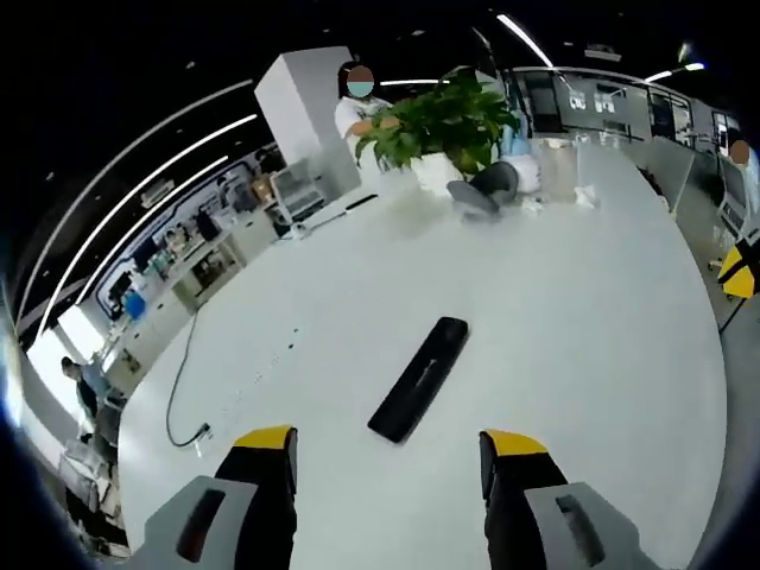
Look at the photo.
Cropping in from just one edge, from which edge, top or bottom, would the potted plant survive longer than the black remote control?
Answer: bottom
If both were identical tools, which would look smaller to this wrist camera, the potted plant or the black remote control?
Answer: the potted plant
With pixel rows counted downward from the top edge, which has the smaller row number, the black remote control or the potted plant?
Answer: the potted plant
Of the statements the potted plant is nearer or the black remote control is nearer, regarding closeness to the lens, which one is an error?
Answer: the potted plant is nearer
